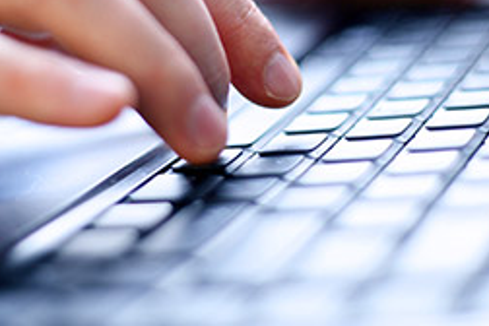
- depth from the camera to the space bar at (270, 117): 47.2 cm
